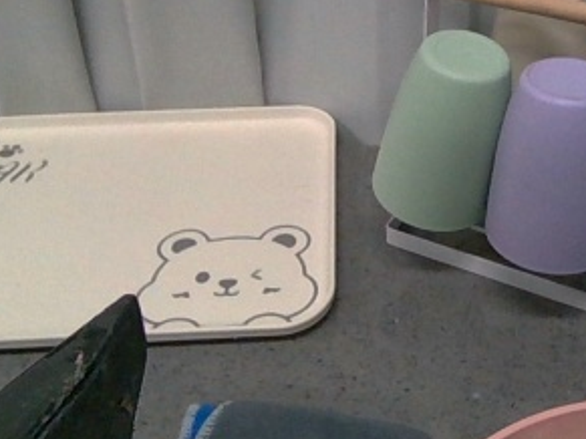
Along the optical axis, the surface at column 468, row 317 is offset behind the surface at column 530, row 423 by 19 cm.
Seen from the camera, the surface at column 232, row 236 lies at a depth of 58 cm.
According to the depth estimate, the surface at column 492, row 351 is 47 cm from the camera.
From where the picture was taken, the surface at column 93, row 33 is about 67 cm away.
